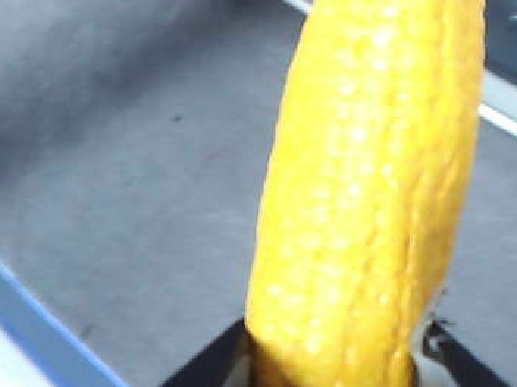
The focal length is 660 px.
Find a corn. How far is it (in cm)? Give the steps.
Position in the image: (372, 159)
Edges: (262, 203), (453, 239)
Apparent size = sqrt((453 - 262)^2 + (239 - 203)^2) = 194 px
Actual size: about 3.4 cm
Distance = focal length * actual size / apparent size = 660 * 3.4 / 194 = 11.6 cm
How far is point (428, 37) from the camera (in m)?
0.107
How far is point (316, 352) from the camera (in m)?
0.110
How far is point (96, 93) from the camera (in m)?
0.497
